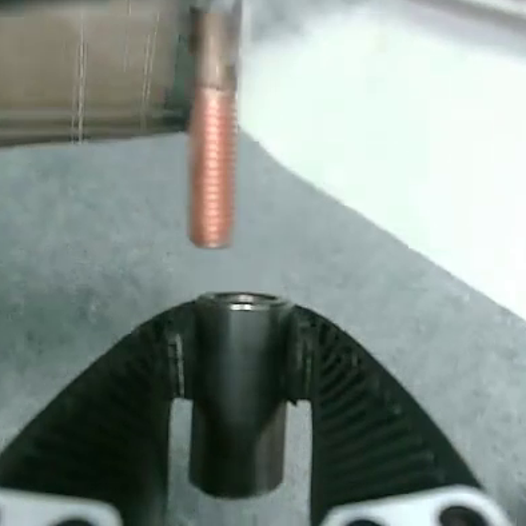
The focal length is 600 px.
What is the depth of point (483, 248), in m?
0.55
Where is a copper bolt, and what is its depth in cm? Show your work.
Position in the image: (212, 128)
Opposite edges: (212, 12), (212, 247)
Size in pixels = 247 - 12 = 235 px
Physical size ≈ 5.1 cm
Distance from the camera = focal length * physical size / size in pixels = 600 * 5.1 / 235 = 13.0 cm
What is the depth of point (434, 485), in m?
0.08
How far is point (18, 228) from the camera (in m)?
0.51
